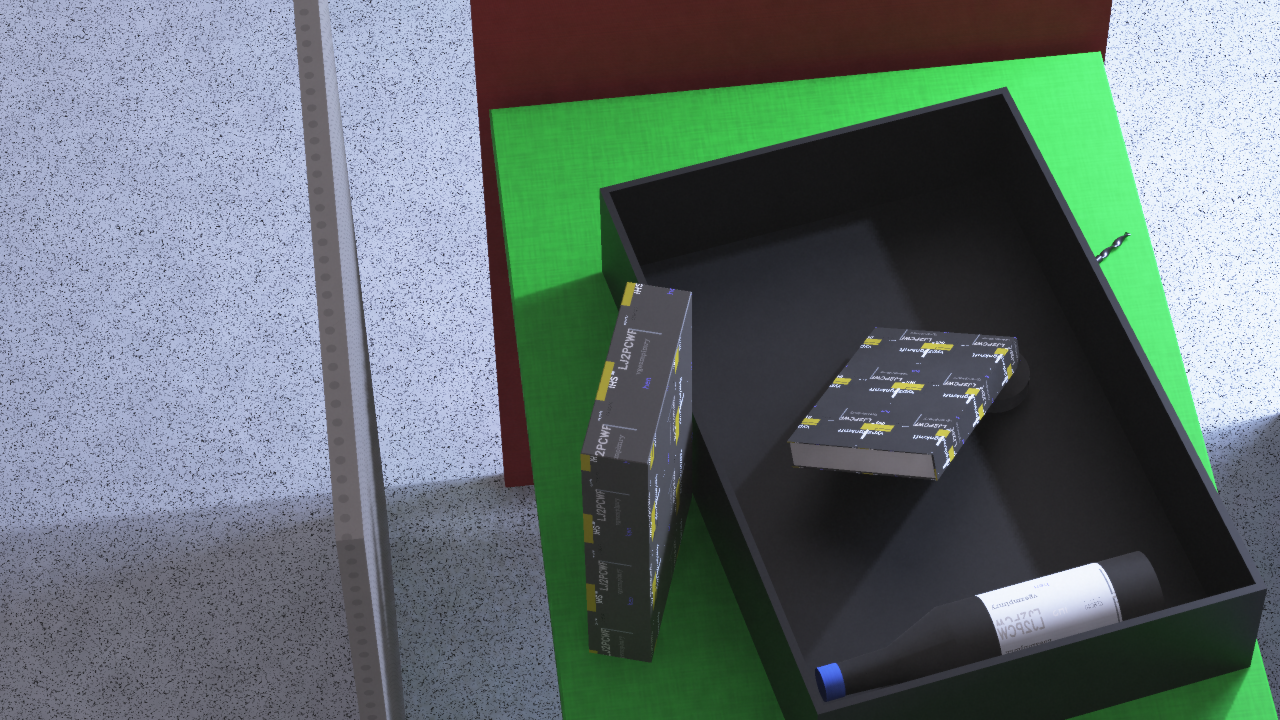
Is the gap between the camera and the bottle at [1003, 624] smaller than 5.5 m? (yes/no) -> yes
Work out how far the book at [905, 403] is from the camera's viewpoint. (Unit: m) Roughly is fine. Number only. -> 3.2
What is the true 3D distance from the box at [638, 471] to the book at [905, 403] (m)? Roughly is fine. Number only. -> 0.4
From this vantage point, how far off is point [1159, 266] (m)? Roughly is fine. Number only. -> 4.3
